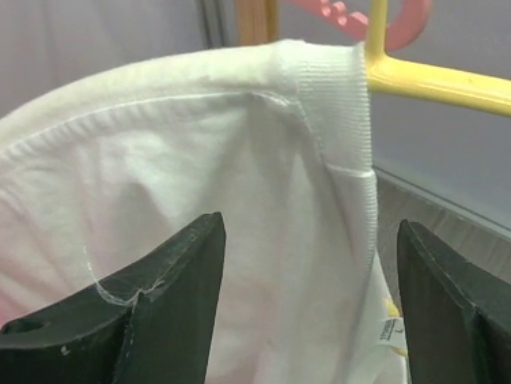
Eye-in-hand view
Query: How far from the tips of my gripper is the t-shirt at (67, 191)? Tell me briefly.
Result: Right now, the t-shirt at (67, 191) is 3.2 in from the gripper tips.
